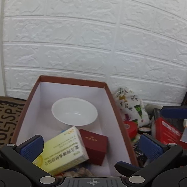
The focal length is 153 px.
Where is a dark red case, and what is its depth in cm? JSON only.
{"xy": [95, 144], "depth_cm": 29.1}
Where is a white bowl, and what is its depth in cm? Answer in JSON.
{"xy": [75, 112], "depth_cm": 42.6}
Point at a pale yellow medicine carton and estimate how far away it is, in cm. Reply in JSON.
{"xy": [64, 150], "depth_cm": 24.6}
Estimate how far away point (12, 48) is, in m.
0.38
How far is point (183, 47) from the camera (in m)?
0.42
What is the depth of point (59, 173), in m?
0.24
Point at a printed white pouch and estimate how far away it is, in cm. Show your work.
Position in the image: (131, 104)
Edges: (122, 87), (140, 127)
Span in pixels = sqrt((140 - 122)^2 + (127 - 87)^2) = 44 px
True span: about 13.5 cm
Distance from the camera = focal length * true span / span in pixels = 153 * 13.5 / 44 = 46.9 cm
